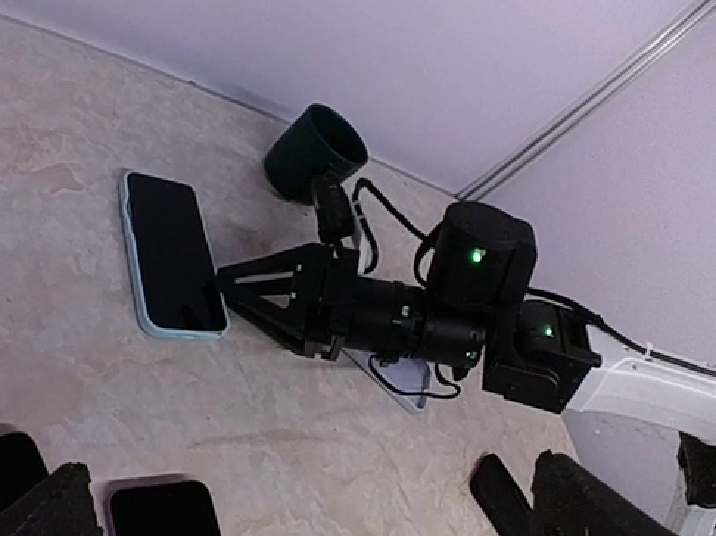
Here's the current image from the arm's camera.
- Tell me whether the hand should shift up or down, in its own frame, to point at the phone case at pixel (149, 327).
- down
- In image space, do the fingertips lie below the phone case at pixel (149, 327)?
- yes
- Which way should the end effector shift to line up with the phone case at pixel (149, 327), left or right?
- left
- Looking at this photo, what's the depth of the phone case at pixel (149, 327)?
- 35.4 centimetres
